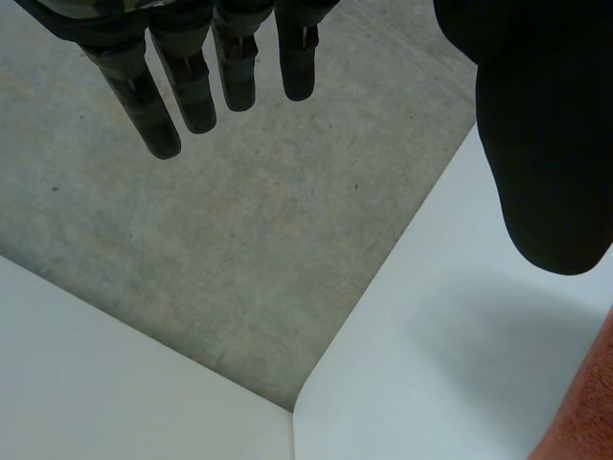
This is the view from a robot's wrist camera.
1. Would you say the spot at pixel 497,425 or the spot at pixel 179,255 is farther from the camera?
The spot at pixel 179,255.
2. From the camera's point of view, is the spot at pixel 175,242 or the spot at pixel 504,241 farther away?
The spot at pixel 175,242.
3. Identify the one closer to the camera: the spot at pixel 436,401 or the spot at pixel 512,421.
The spot at pixel 512,421.
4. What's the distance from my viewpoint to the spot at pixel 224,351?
About 59.0 cm.
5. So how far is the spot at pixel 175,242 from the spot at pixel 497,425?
About 46.5 cm.
